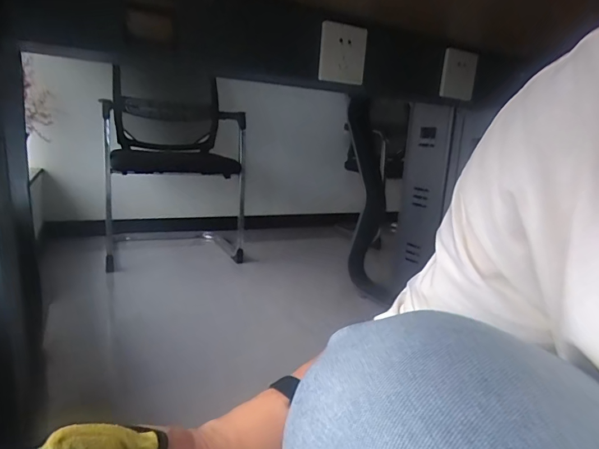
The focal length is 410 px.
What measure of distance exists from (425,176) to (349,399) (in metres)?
1.178

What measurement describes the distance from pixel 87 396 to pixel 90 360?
0.169 metres

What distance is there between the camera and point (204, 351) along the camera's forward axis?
228.2 cm

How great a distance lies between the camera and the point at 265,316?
2.459 m

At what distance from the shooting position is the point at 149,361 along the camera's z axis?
2121 mm

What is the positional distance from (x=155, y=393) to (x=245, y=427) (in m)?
2.033

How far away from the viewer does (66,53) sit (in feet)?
1.890

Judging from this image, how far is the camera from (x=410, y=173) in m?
1.309

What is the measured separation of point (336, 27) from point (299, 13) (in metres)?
0.082

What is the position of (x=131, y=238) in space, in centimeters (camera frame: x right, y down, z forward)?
(-84.5, 6.9, 208.8)

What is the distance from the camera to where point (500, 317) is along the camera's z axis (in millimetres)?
305

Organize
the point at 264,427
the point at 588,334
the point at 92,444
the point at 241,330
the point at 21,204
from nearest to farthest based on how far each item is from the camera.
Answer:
the point at 588,334, the point at 92,444, the point at 264,427, the point at 21,204, the point at 241,330

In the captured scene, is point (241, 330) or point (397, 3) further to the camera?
point (241, 330)

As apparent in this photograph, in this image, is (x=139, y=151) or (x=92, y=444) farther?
(x=139, y=151)

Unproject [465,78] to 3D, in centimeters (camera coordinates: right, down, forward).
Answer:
(33.8, -29.7, 84.3)

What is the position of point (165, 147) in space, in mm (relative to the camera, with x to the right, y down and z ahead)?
(-678, -391, 2103)

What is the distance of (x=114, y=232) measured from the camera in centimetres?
209.3

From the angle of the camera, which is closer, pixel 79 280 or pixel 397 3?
pixel 397 3

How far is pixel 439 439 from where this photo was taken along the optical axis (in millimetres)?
149

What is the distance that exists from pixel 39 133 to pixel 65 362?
1015 mm

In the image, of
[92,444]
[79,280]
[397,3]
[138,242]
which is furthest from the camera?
[138,242]

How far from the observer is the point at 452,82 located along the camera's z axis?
833 millimetres

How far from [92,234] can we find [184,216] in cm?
50.9
